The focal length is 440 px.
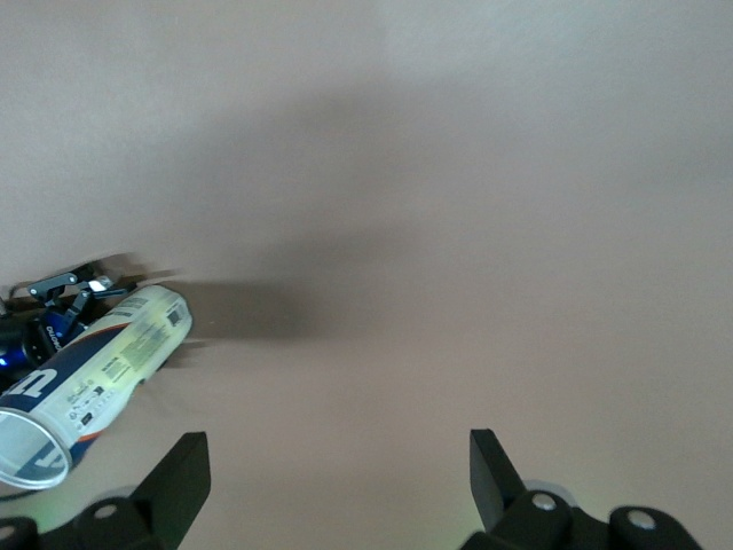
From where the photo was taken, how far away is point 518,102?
0.36 m

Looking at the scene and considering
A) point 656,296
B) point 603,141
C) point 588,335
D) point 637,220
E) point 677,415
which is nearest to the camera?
point 603,141

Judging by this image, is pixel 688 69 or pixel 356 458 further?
pixel 356 458

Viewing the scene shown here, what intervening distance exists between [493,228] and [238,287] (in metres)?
0.27

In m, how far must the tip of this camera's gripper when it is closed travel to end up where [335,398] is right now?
0.37

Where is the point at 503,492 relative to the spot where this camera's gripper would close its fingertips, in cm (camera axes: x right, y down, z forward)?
(4.5, -0.4, -5.0)

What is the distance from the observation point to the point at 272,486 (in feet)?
2.00

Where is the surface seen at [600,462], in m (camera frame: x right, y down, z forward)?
(0.276, 0.221, 0.524)

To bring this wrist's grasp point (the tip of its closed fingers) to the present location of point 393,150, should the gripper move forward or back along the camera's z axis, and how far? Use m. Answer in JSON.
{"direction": "forward", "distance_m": 0.228}

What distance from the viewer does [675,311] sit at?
0.43m

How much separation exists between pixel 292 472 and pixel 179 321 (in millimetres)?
270

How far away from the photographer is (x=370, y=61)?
14.23 inches

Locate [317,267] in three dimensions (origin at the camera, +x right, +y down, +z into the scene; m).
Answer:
(-0.052, -0.009, 0.451)

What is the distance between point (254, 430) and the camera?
564 mm

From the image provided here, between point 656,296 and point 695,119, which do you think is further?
point 656,296

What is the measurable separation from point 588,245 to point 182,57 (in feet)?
1.30

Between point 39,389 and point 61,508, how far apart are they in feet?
1.74

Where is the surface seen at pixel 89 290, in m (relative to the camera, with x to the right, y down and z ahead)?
(-0.298, 0.015, 0.468)

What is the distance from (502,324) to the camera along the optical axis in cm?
45.7

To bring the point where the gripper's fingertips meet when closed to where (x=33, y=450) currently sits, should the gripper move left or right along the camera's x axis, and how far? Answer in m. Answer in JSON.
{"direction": "left", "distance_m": 0.243}

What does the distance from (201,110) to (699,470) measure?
26.13 inches

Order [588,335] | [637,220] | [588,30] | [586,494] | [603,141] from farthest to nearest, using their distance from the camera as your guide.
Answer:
[586,494] → [588,335] → [637,220] → [603,141] → [588,30]

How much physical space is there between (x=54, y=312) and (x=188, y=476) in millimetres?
433

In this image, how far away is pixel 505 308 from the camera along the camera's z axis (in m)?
0.45

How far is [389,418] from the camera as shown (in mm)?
529

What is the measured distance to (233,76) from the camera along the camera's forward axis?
37.9 cm

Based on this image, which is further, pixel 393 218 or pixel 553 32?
pixel 393 218
